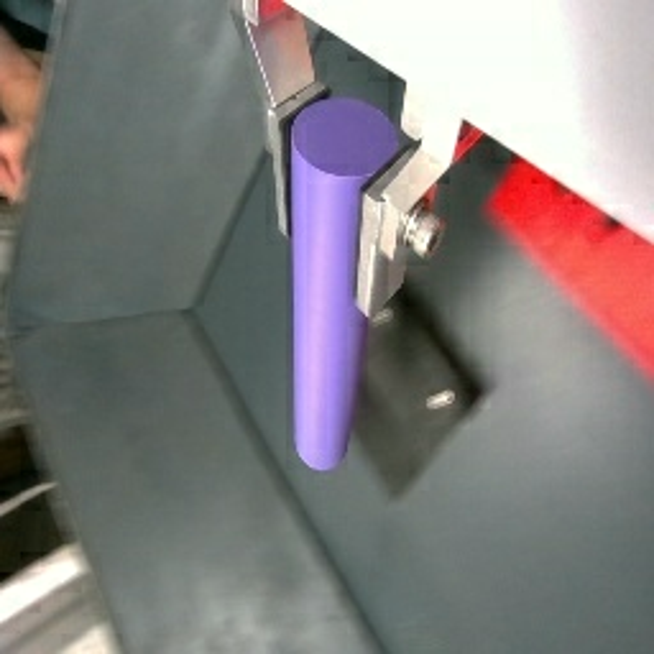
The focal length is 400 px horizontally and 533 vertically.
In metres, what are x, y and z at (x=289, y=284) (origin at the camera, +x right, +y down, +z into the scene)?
(-0.032, -0.034, 0.433)

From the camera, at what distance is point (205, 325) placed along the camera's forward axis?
1.680 ft

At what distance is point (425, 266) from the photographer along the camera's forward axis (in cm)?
35.1

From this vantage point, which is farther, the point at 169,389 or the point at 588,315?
the point at 169,389

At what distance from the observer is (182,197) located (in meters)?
0.449

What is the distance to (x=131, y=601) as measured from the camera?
0.414m

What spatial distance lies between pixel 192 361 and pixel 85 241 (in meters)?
0.164

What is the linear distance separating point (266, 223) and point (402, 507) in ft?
0.865

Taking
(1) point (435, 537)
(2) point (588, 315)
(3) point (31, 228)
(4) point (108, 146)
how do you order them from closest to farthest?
(2) point (588, 315) → (1) point (435, 537) → (4) point (108, 146) → (3) point (31, 228)

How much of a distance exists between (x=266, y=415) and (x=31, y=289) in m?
0.320

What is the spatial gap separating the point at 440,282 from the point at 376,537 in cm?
20.2

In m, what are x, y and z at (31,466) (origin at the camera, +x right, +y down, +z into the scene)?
(-1.891, 0.687, 2.593)

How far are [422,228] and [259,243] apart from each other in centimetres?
36.4

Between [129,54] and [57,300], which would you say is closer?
[129,54]

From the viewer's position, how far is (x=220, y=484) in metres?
0.451

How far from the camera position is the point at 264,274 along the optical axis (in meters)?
0.451

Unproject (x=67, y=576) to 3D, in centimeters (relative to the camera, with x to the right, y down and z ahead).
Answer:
(-29.0, 21.5, 45.4)

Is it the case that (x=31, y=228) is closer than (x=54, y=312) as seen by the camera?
Yes

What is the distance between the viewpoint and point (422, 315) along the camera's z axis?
32.8 cm

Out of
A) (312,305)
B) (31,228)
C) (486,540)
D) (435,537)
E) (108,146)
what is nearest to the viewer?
(312,305)

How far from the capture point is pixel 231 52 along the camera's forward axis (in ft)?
1.267

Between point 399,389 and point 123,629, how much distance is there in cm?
33.7

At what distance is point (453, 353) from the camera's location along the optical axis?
12.55 inches
